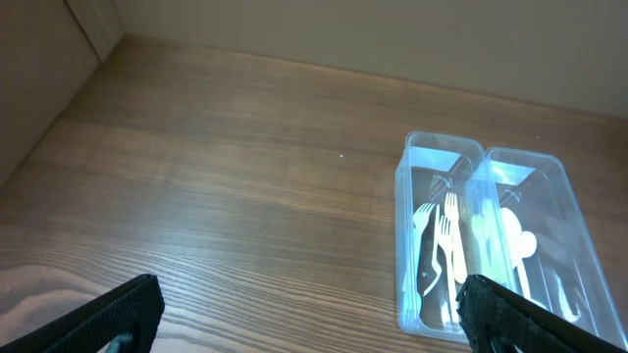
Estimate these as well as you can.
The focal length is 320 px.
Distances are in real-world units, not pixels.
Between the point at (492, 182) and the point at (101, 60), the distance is 32.7 in.
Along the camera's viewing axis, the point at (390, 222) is 21.7 in out.
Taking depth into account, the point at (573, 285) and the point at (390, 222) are 11.4 in apart.
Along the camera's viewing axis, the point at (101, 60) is 27.7 in out.
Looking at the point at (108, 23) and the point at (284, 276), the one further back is the point at (108, 23).
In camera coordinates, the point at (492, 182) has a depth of 20.1 in.
